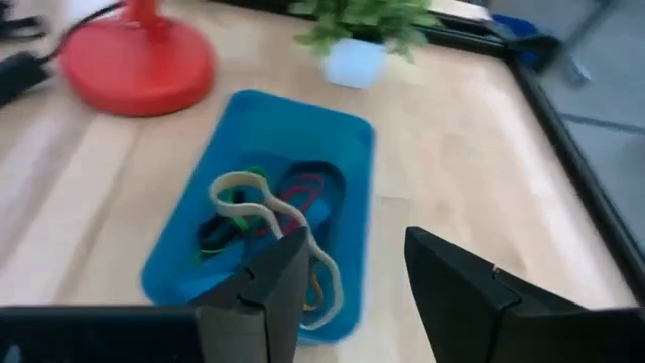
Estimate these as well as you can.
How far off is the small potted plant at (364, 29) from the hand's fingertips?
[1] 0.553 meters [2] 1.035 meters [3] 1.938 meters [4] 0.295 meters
[4] 0.295 meters
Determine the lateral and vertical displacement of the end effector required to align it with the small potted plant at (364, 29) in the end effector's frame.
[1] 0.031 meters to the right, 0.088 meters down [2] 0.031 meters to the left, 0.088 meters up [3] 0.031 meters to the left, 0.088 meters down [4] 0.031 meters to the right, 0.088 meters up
[4] 0.031 meters to the right, 0.088 meters up
